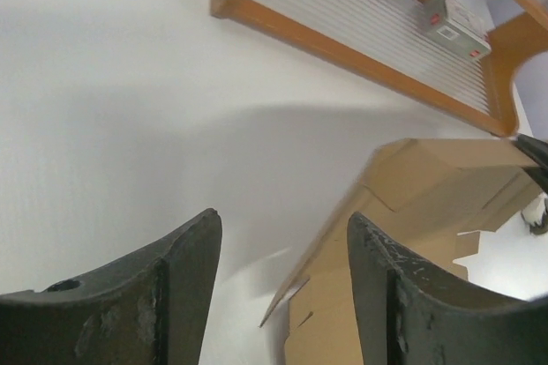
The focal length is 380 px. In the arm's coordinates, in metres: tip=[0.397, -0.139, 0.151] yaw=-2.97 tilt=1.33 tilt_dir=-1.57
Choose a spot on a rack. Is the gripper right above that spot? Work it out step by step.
Rack: pixel (336, 6)
Where the gripper would land: (166, 261)
Gap right in the picture ≈ 0.137 m
Gap up in the picture ≈ 0.289 m
Picture right, in the arm's axes = (cos(yaw), sin(yaw)) = (cos(-2.97), sin(-2.97)) = (-0.985, -0.171)
Picture up, in the arm's axes = (-sin(yaw), cos(yaw)) = (0.171, -0.985)
Move = gap right · picture right + gap up · picture up = 0.137 · (-0.985, -0.171) + 0.289 · (0.171, -0.985) = (-0.086, -0.308) m
Target = tip + move = (0.397, -0.139) + (-0.086, -0.308) = (0.311, -0.447) m
Distance to move = √((-0.086)² + (-0.308)²) = 0.320 m
Lined up (within 0.02 m)? 0.320 ≥ 0.02, so no
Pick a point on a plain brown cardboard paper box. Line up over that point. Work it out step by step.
Plain brown cardboard paper box: pixel (419, 196)
Where the gripper would land: (166, 261)
Gap right in the picture ≈ 0.077 m
Gap up in the picture ≈ 0.022 m
Picture right, in the arm's axes = (cos(yaw), sin(yaw)) = (cos(-2.97), sin(-2.97)) = (-0.985, -0.171)
Picture up, in the arm's axes = (-sin(yaw), cos(yaw)) = (0.171, -0.985)
Move = gap right · picture right + gap up · picture up = 0.077 · (-0.985, -0.171) + 0.022 · (0.171, -0.985) = (-0.072, -0.035) m
Target = tip + move = (0.397, -0.139) + (-0.072, -0.035) = (0.325, -0.174) m
Distance to move = √((-0.072)² + (-0.035)²) = 0.080 m
Lined up before the move (within 0.02 m)? 0.080 ≥ 0.02, so no
